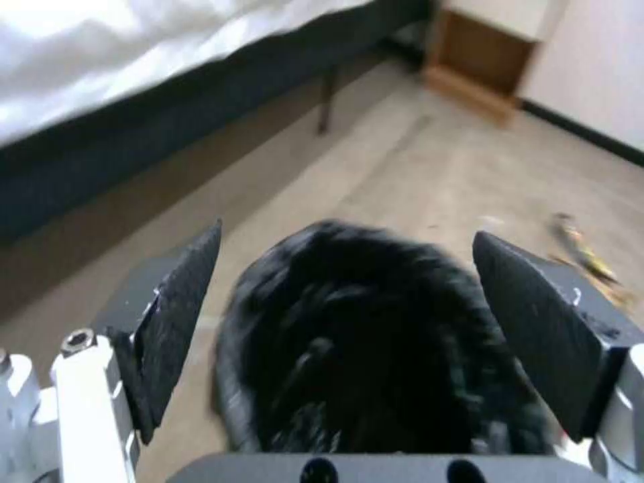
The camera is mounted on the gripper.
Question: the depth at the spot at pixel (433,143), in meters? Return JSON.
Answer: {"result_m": 1.152}

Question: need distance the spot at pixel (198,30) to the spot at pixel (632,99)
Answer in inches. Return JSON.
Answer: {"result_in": 70.5}

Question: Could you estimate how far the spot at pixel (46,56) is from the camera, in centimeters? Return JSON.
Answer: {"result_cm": 30.5}

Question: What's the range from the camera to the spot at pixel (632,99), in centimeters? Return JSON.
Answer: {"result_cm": 138.4}

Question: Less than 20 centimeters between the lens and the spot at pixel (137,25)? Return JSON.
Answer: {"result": false}

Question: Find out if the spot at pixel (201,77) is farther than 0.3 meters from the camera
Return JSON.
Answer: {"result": true}

